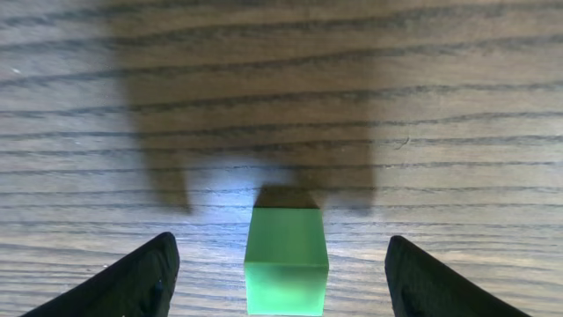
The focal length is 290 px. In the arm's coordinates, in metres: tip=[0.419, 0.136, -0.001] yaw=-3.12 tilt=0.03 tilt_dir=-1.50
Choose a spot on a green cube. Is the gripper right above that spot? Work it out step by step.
Green cube: at (286, 259)
Going straight down, the gripper lands at: (281, 250)
Error right in the image ≈ 0.002 m
Error up in the image ≈ 0.006 m (measured in the arm's xy plane; from this camera angle, the point appears below the landing spot)
Image right, in the arm's axes = (cos(yaw), sin(yaw)) = (cos(-3.12), sin(-3.12)) = (-1.000, -0.022)
Image up, in the arm's axes = (-sin(yaw), cos(yaw)) = (0.022, -1.000)
Move = error right * image right + error up * image up = 0.002 * (-1.000, -0.022) + 0.006 * (0.022, -1.000) = (-0.002, -0.006) m
Target = tip + move = (0.419, 0.136) + (-0.002, -0.006) = (0.417, 0.130) m
Distance to move = sqrt((-0.002)^2 + (-0.006)^2) = 0.006 m
Lined up (within 0.02 m)? 0.006 < 0.02, so yes
